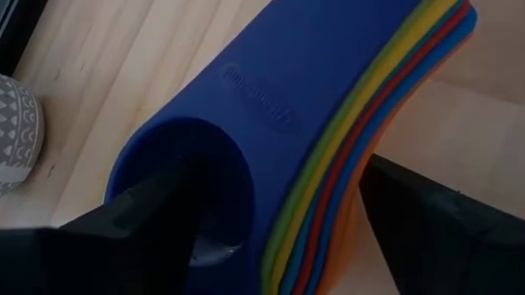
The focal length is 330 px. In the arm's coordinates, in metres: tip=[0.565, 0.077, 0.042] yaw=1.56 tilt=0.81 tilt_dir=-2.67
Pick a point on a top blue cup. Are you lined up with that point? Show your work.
Top blue cup: at (201, 172)
Spot straight below the gripper: (289, 171)
Offset right in the image ~ -0.018 m
Offset up in the image ~ -0.002 m
Image right, in the arm's axes = (cos(yaw), sin(yaw)) = (cos(1.56), sin(1.56)) = (0.011, 1.000)
Image up, in the arm's axes = (-sin(yaw), cos(yaw)) = (-1.000, 0.011)
Move = offset right * image right + offset up * image up = -0.018 * (0.011, 1.000) + (-0.002) * (-1.000, 0.011) = (0.002, -0.018) m
Goal = tip + move = (0.565, 0.077) + (0.002, -0.018) = (0.567, 0.059) m
Length of the move = sqrt(0.002**2 + (-0.018)**2) = 0.018 m
Lined up (within 0.02 m)? 0.018 < 0.02, so yes
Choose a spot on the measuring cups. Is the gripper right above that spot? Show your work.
Measuring cups: at (340, 79)
Spot straight below the gripper: (289, 171)
Offset right in the image ~ 0.025 m
Offset up in the image ~ 0.015 m
Image right, in the arm's axes = (cos(yaw), sin(yaw)) = (cos(1.56), sin(1.56)) = (0.011, 1.000)
Image up, in the arm's axes = (-sin(yaw), cos(yaw)) = (-1.000, 0.011)
Move = offset right * image right + offset up * image up = 0.025 * (0.011, 1.000) + 0.015 * (-1.000, 0.011) = (-0.015, 0.025) m
Goal = tip + move = (0.565, 0.077) + (-0.015, 0.025) = (0.550, 0.102) m
Length of the move = sqrt((-0.015)**2 + 0.025**2) = 0.029 m
Lined up (within 0.02 m)? 0.029 >= 0.02, so no
